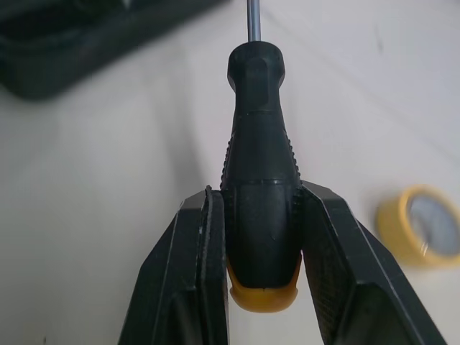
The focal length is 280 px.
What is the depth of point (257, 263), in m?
0.080
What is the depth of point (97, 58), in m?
0.154
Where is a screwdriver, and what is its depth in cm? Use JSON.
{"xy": [261, 186], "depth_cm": 8.3}
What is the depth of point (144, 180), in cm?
14.2
